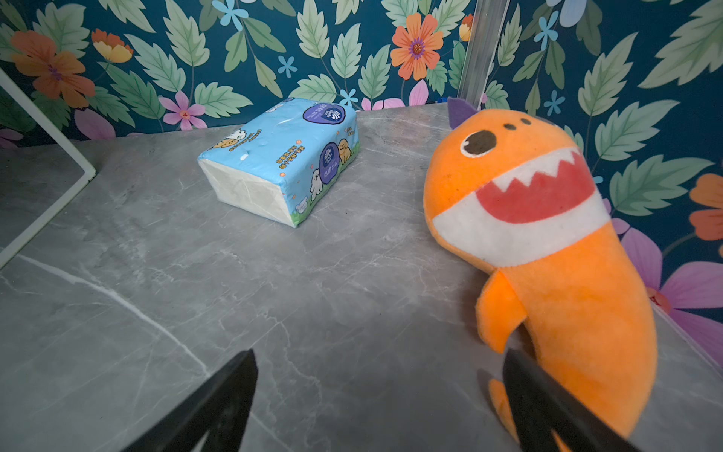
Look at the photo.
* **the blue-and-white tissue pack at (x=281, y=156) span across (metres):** 0.106
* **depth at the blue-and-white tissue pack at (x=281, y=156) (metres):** 0.219
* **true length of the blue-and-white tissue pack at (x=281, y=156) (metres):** 0.157
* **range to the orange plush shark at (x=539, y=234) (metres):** 0.148
